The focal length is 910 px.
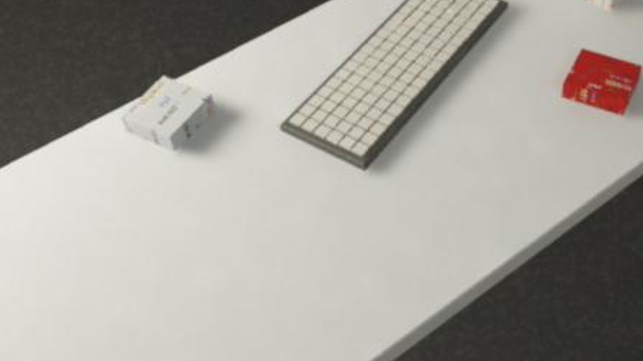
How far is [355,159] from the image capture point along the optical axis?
109.9 cm

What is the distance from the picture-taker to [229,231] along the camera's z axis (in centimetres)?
107.0

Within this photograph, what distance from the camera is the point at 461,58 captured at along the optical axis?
120.3 centimetres

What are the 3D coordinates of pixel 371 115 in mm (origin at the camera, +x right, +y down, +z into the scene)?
(63, -82, 1139)

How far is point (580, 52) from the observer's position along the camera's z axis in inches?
45.43

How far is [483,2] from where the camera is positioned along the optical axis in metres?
1.258

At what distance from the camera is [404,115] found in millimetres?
1136

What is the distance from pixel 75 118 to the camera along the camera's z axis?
7.238 feet

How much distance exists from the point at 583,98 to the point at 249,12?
4.631 ft

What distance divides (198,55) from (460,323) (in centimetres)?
99.8

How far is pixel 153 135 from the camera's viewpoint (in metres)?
1.156

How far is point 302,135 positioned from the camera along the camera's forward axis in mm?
1135

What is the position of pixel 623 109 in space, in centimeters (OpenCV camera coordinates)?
(37.8, -8.8, 110.2)

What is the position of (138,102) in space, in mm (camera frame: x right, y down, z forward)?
(-230, -100, 1184)
